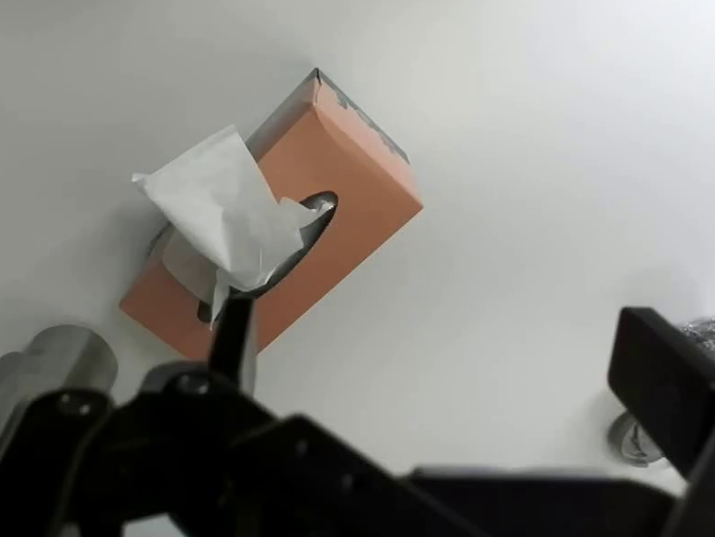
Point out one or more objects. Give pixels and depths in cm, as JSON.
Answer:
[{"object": "box", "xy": [362, 184], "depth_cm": 49.3}]

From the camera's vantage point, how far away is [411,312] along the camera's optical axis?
0.698 m

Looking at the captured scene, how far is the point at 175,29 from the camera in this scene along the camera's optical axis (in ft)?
1.803

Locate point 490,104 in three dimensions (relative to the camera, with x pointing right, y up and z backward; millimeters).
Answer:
(118, 146, -598)

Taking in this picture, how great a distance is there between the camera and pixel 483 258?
0.671 meters

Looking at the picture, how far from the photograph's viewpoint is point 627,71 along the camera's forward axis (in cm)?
59.1

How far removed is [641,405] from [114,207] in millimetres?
563

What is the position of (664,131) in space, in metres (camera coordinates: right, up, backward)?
(0.277, 0.124, -0.620)

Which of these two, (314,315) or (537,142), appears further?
(314,315)

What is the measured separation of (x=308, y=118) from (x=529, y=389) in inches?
17.14

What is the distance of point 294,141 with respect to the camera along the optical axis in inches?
18.71

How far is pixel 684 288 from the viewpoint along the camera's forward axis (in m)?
0.701

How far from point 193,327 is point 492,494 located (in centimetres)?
48.0

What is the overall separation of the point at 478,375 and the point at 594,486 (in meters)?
0.656

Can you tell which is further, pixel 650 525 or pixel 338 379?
pixel 338 379

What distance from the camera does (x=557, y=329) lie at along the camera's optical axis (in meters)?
0.718

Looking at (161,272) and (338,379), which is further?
(338,379)

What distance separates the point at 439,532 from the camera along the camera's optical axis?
0.248 ft
